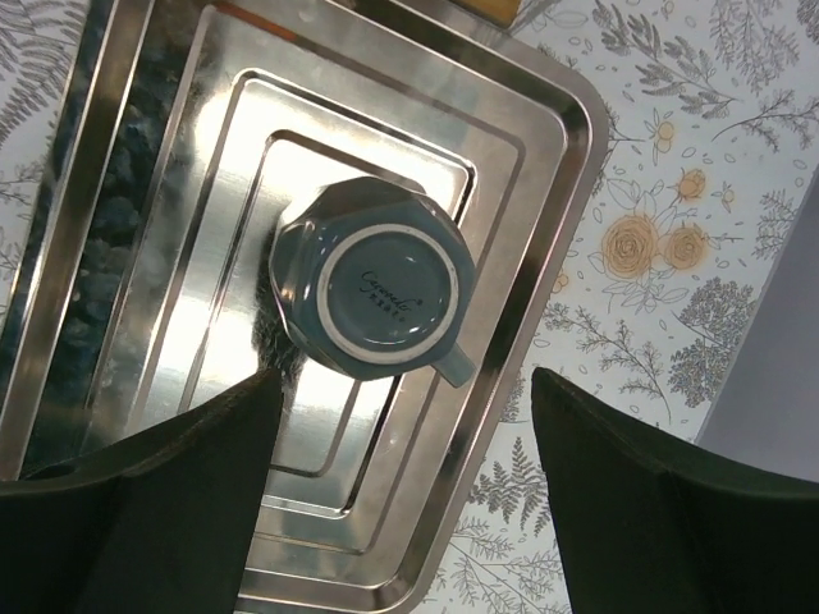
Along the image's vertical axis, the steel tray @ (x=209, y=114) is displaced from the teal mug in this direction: up.
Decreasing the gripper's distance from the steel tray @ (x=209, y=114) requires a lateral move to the left.
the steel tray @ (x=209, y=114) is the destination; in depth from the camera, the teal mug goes farther
